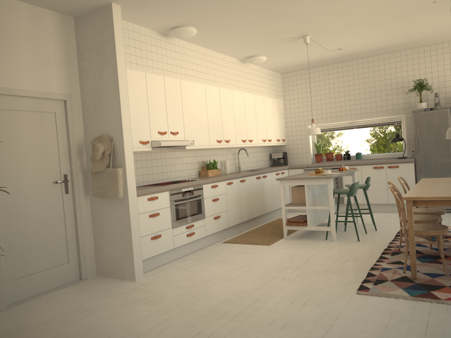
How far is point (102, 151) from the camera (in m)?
4.089
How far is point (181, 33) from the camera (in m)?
4.979
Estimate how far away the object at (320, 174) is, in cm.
562.4
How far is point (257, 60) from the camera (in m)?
6.743
